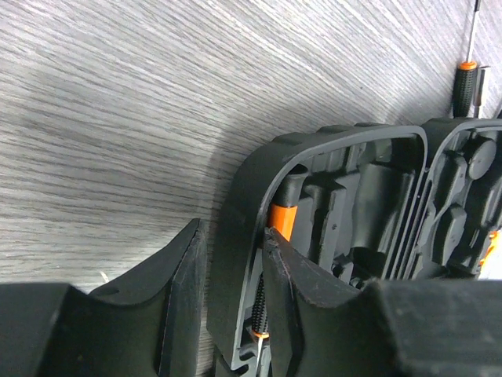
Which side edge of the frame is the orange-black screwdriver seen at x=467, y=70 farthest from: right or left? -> Left.
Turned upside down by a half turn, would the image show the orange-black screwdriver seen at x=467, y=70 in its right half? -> No.
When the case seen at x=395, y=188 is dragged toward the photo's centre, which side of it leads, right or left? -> Left.
